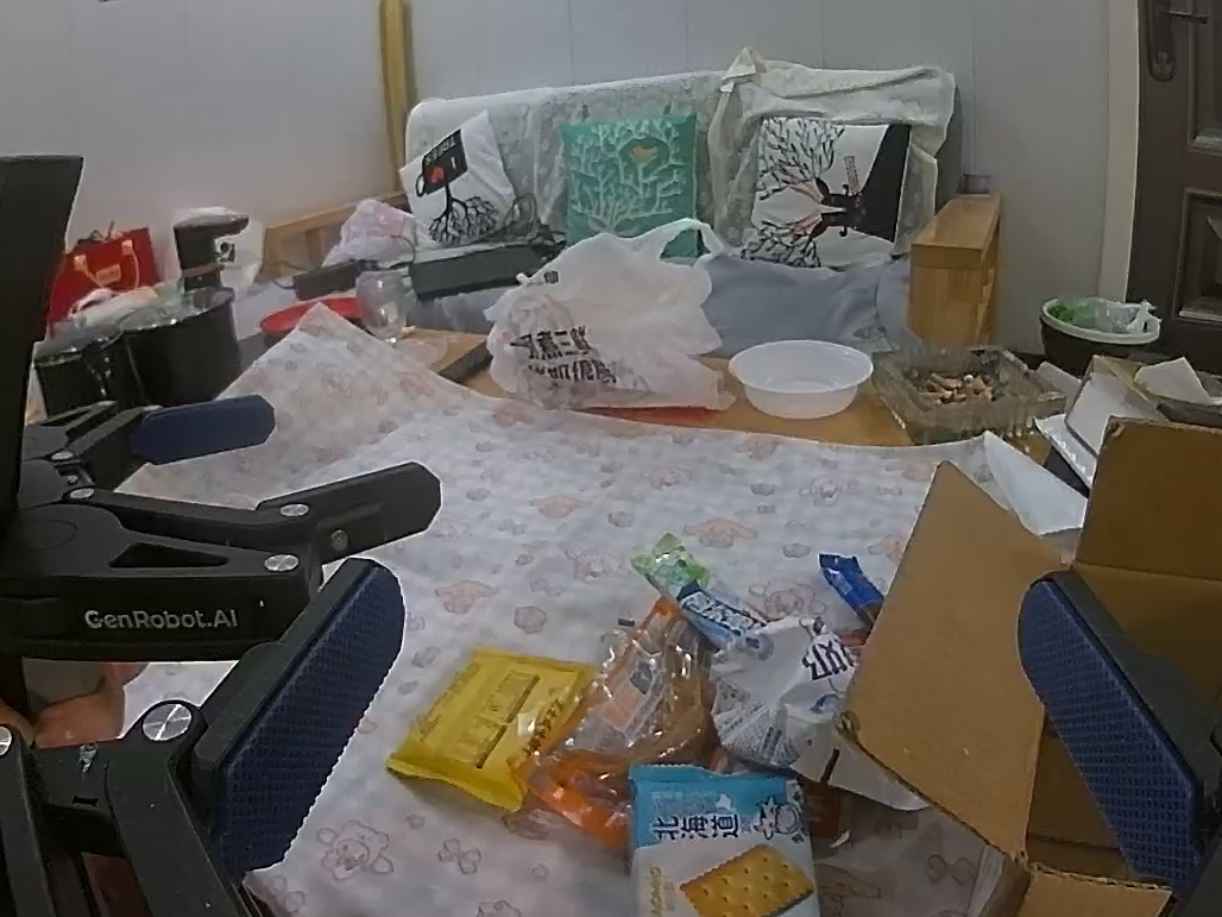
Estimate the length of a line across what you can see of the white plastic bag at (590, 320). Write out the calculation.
Real size ≈ 21.6 cm
Opposite edges: (492, 328), (703, 313)
Size in pixels = sqrt((703 - 492)^2 + (328 - 313)^2) = 212 px
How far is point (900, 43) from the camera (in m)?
1.73
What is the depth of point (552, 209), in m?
2.10
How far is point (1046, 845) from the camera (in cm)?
25.2
